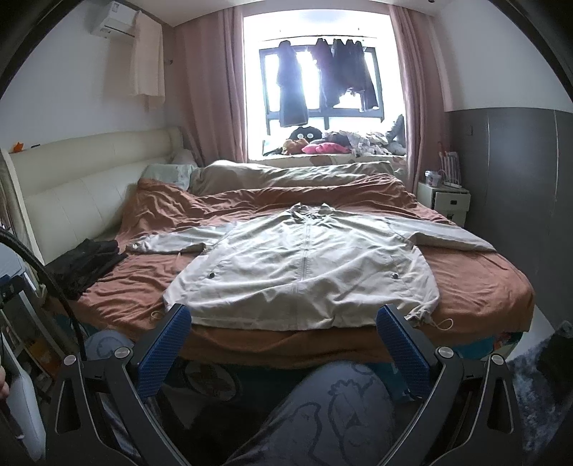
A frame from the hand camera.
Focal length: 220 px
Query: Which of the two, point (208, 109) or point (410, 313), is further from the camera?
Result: point (208, 109)
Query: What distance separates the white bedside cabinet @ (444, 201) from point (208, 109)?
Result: 222.3 cm
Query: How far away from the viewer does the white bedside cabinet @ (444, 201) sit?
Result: 148.2 cm
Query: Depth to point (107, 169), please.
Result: 82.9 cm
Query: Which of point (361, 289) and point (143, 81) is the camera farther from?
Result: point (143, 81)
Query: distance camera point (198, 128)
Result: 177.3 cm
